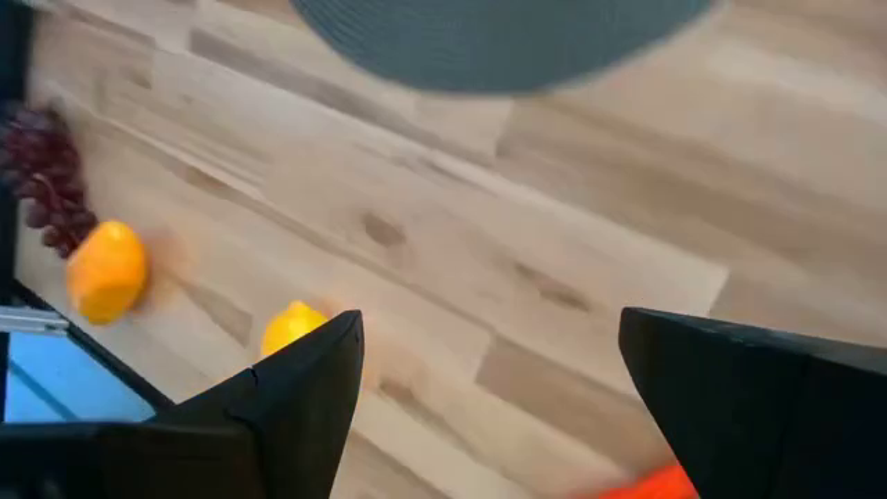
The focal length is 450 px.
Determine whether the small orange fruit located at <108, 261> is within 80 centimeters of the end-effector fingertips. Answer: yep
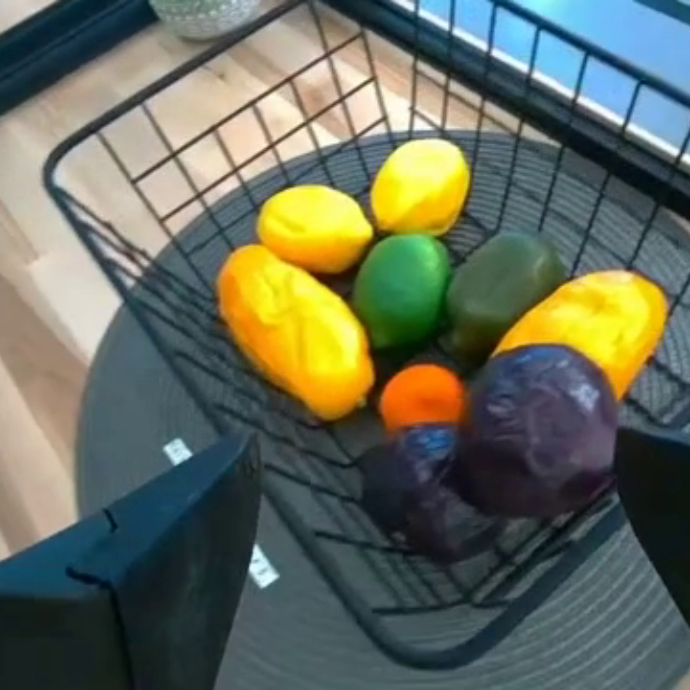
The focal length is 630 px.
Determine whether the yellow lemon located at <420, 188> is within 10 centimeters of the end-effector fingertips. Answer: nope
